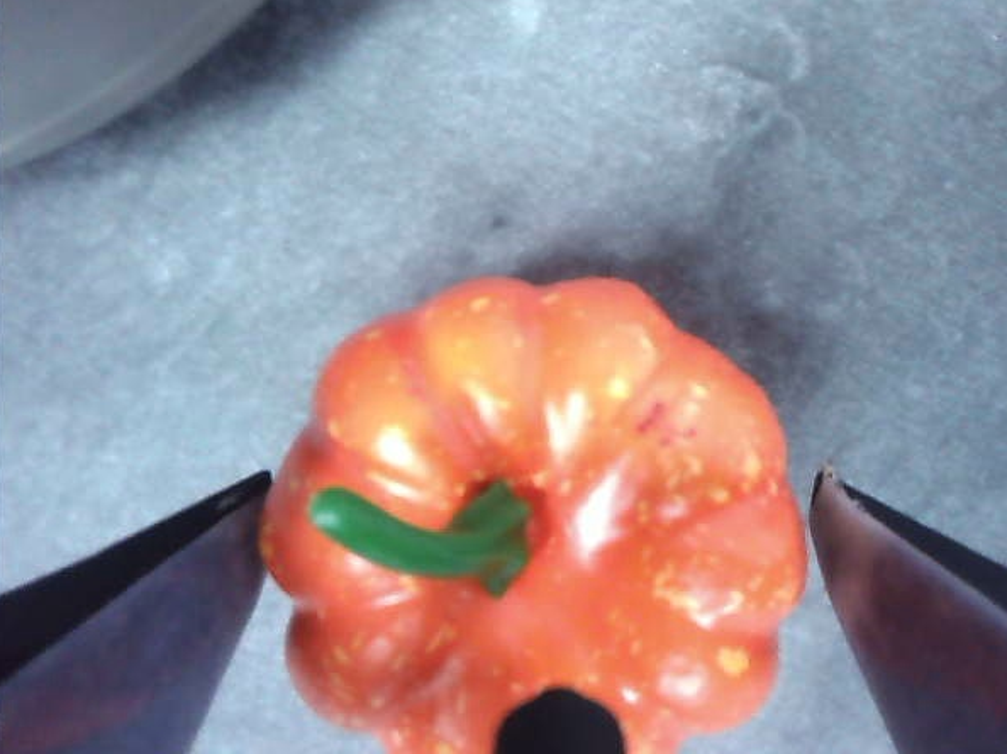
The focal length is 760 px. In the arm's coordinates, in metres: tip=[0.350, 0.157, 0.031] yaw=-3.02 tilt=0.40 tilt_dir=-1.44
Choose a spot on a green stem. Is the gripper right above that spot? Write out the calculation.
Green stem: at (422, 537)
Going straight down, the gripper lands at: (546, 492)
Gap right in the picture ≈ -0.014 m
Gap up in the picture ≈ 0.003 m
Picture right, in the arm's axes = (cos(yaw), sin(yaw)) = (cos(-3.02), sin(-3.02)) = (-0.993, -0.121)
Picture up, in the arm's axes = (-sin(yaw), cos(yaw)) = (0.121, -0.993)
Move = gap right · picture right + gap up · picture up = -0.014 · (-0.993, -0.121) + 0.003 · (0.121, -0.993) = (0.014, -0.001) m
Goal = tip + move = (0.350, 0.157) + (0.014, -0.001) = (0.364, 0.156) m
Distance to move = √(0.014² + (-0.001)²) = 0.014 m
Lined up (within 0.02 m)? 0.014 < 0.02, so yes
